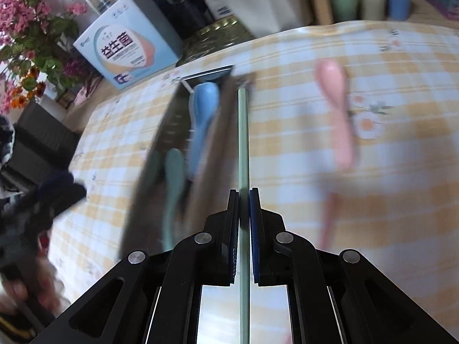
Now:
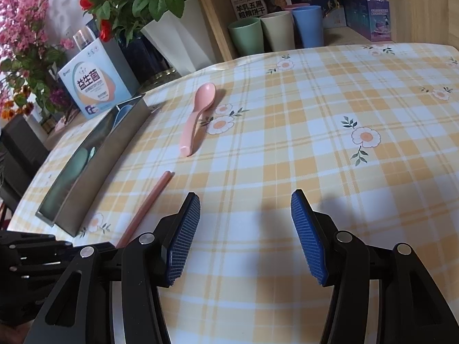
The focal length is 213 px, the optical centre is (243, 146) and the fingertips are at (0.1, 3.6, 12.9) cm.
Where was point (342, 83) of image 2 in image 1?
out of view
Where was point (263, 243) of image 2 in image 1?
[440, 266]
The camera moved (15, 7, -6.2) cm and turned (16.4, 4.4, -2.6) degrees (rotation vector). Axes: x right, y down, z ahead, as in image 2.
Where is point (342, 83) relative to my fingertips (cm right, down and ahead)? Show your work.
In image 1: out of view, so can't triangulate
Depth by eye ≈ 26.3 cm
Right of the camera ≈ 13.8 cm
Down from the camera ≈ -8.8 cm
Offset = (right, down, depth) − fingertips = (13.8, -8.8, 26.3) − (0.1, 3.6, 12.9) = (13.7, -12.4, 13.4) cm
Between the fingers? no
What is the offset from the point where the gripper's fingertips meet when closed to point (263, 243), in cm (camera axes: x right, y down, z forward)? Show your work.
In image 1: (440, 266)
Lens distortion: too large to triangulate
Depth by eye ≈ 14.1 cm
Right of the camera ≈ 1.5 cm
Down from the camera ≈ 7.0 cm
Offset = (right, down, depth) − fingertips = (1.5, 7.0, 14.1) − (0.1, 3.6, 12.9) = (1.4, 3.4, 1.2) cm
Between the fingers? no
